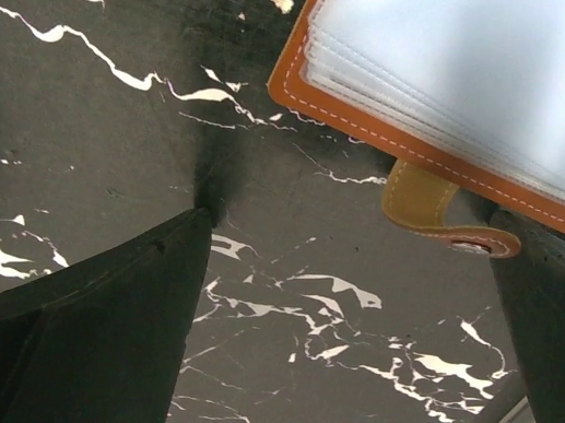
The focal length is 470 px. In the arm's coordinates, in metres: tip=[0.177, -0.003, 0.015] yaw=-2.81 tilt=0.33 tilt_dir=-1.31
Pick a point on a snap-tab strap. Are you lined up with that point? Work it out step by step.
Snap-tab strap: at (419, 192)
Spot straight below the gripper: (346, 218)
Offset right in the picture ~ 0.022 m
Offset up in the picture ~ 0.014 m
Picture right, in the arm's axes = (cos(yaw), sin(yaw)) = (cos(-2.81), sin(-2.81)) = (-0.946, -0.326)
Picture up, in the arm's axes = (-sin(yaw), cos(yaw)) = (0.326, -0.946)
Move = offset right * picture right + offset up * picture up = 0.022 * (-0.946, -0.326) + 0.014 * (0.326, -0.946) = (-0.016, -0.020) m
Goal = tip + move = (0.177, -0.003) + (-0.016, -0.020) = (0.161, -0.023) m
Distance to move = sqrt((-0.016)**2 + (-0.020)**2) = 0.026 m
Lined up (within 0.02 m)? 0.026 >= 0.02, so no
